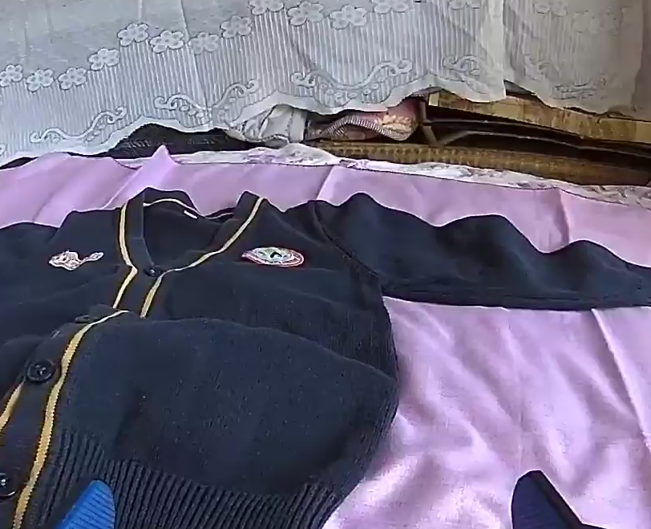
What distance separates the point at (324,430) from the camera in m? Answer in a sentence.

The camera depth at the point at (324,430) is 0.219m.

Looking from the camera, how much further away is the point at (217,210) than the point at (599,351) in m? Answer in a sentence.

The depth of the point at (217,210) minus the depth of the point at (599,351) comes out to 0.233m.

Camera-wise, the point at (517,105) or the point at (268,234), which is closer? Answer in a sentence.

Of the point at (517,105) and the point at (268,234), the camera is closer to the point at (268,234).

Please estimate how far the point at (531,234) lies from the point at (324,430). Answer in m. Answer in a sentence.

As the crow flies, the point at (531,234) to the point at (324,430) is 0.327m.

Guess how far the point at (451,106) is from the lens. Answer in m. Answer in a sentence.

In this image, the depth of the point at (451,106) is roughly 0.694m.

